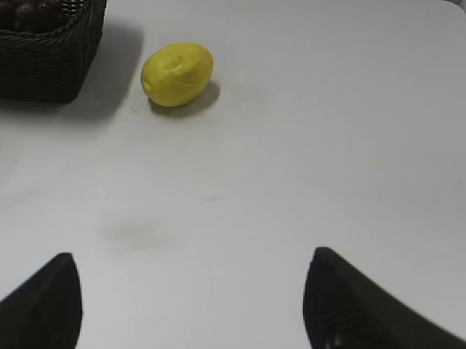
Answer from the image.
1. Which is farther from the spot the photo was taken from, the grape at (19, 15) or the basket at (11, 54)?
the grape
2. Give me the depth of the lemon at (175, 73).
43.7 cm
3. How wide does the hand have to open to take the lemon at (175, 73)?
7.5 cm
